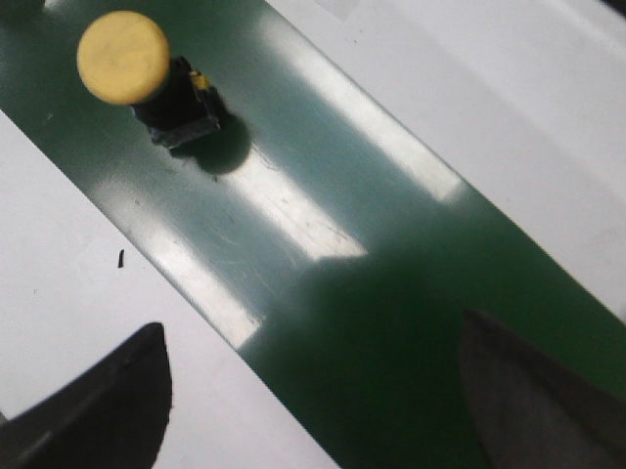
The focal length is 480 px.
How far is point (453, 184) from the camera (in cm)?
25.2
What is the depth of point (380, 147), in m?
0.257
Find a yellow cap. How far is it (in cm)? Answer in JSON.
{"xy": [122, 58], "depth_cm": 16.5}
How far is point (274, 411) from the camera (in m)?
0.318
